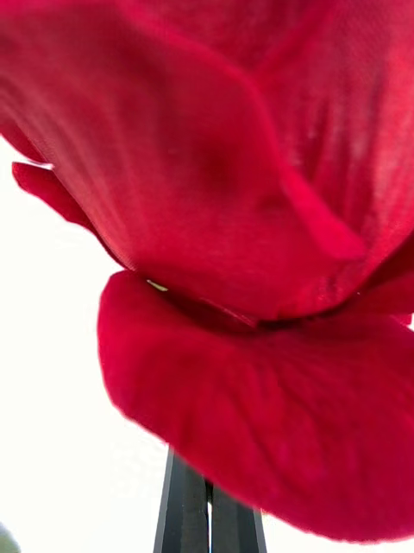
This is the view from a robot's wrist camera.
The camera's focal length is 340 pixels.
Give me the depth of point column 24, row 266. In centimeters, please.
=> approx. 27.1 centimeters
Distance of point column 62, row 359 from the lens? In centimeters, please.
=> approx. 27.4 centimeters
i need the depth for point column 21, row 375
In centimeters, please.
=> approx. 27.0 centimeters
Need depth of point column 59, row 329 from the camera. In centimeters, please.
=> approx. 27.4 centimeters
How far is point column 119, row 533 from me, looking through this camera? In centimeters, please.
=> approx. 27.7 centimeters
Looking at this photo, what's the depth of point column 55, row 418? In centimeters, please.
=> approx. 27.3 centimeters
how far between point column 75, row 410 and point column 59, row 329
In centimeters, please.
=> approx. 6.8 centimeters
I'd like the distance from the camera to point column 75, row 410. In centimeters, please.
=> approx. 27.4 centimeters
